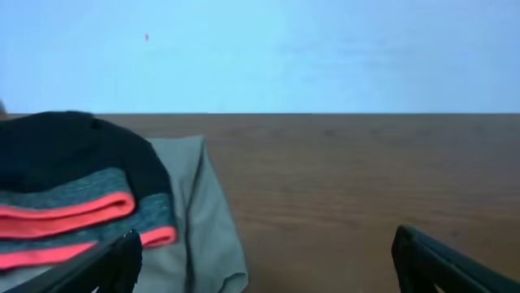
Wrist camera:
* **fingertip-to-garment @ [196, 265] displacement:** 65 mm to the left / 149 mm down / 112 mm forward
